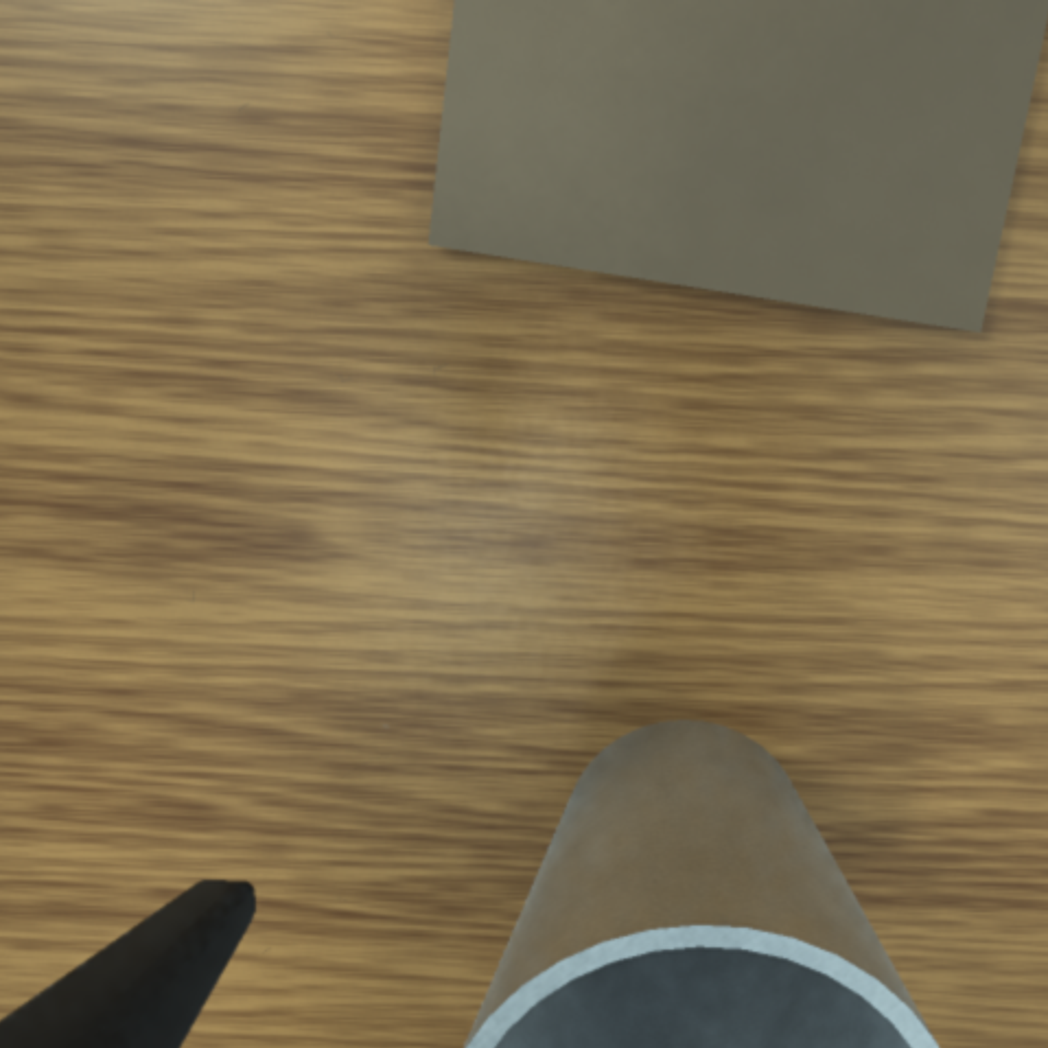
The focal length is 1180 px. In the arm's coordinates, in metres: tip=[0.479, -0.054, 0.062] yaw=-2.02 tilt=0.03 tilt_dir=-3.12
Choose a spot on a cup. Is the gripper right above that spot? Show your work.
Cup: pixel (692, 876)
Where the gripper would land: (701, 606)
Gap right in the image: about -0.004 m
Gap up in the image: about -0.015 m
Image right, in the arm's axes = (cos(yaw), sin(yaw)) = (cos(-2.02), sin(-2.02)) = (-0.434, -0.901)
Image up, in the arm's axes = (-sin(yaw), cos(yaw)) = (0.901, -0.434)
Move = gap right * image right + gap up * image up = -0.004 * (-0.434, -0.901) + (-0.015) * (0.901, -0.434) = (-0.012, 0.010) m
Goal = tip + move = (0.479, -0.054) + (-0.012, 0.010) = (0.467, -0.044) m
Distance to move = sqrt((-0.012)^2 + 0.010^2) = 0.016 m
Lined up (within 0.02 m)? 0.016 < 0.02, so yes
